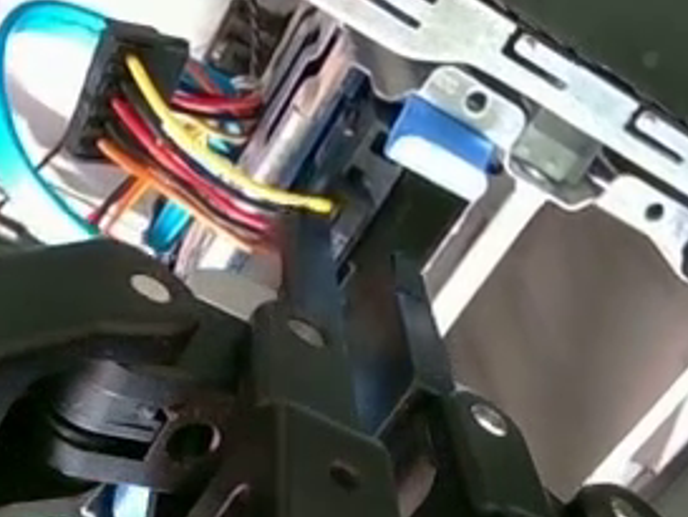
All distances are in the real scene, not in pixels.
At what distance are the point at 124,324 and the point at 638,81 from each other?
82 mm

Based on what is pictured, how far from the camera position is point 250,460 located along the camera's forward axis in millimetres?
95

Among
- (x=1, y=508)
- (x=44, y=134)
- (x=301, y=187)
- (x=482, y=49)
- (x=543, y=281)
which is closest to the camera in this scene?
(x=1, y=508)

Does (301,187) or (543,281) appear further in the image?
(543,281)

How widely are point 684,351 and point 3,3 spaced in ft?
0.74

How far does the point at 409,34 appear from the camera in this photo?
14.5 cm

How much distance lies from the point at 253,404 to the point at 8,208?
9.75 inches

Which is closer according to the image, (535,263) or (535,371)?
(535,371)

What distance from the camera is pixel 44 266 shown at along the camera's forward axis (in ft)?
0.34

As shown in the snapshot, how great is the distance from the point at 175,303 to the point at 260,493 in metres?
0.03

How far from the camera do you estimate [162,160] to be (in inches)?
6.60

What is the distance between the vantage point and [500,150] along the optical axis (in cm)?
16.4

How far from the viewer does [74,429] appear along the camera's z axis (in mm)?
105

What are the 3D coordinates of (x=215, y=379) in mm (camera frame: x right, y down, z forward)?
(-15, 14, 111)

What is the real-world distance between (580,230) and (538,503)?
0.18 meters

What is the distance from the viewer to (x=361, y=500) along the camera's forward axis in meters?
0.09

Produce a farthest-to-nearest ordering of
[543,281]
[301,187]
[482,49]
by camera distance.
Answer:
[543,281] → [301,187] → [482,49]

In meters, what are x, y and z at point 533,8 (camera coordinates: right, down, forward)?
(0.025, -0.033, 0.139)

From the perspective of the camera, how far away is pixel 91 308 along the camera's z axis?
102 millimetres

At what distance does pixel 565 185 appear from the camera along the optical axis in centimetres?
16.7

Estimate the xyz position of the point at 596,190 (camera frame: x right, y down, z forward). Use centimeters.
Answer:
(4.0, -1.1, 16.6)
